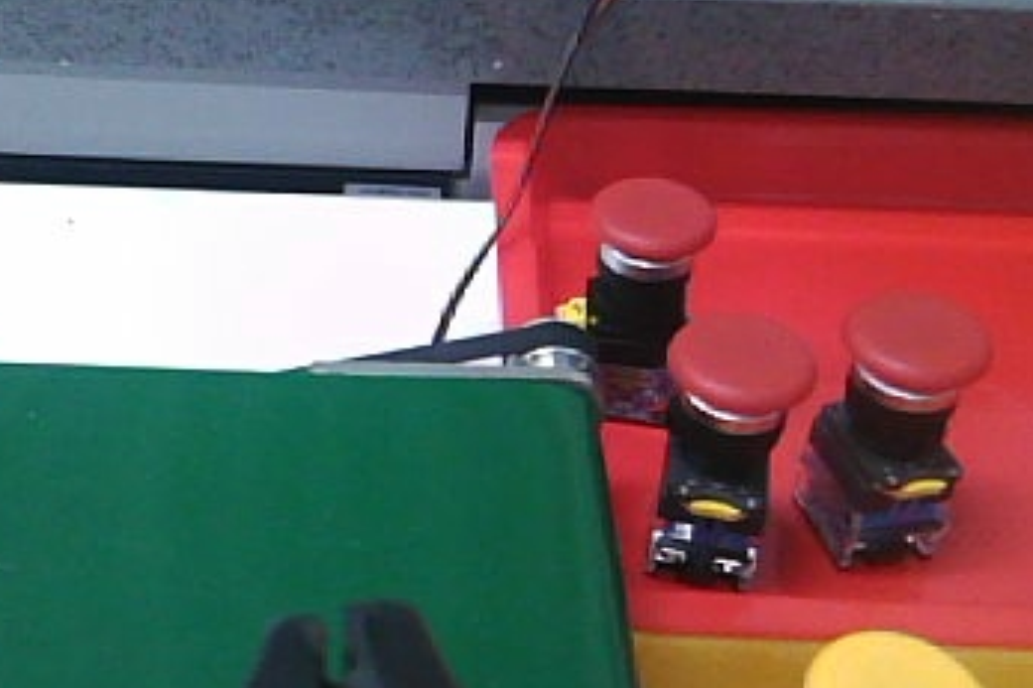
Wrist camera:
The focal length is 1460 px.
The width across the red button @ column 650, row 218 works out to 0.03 metres.
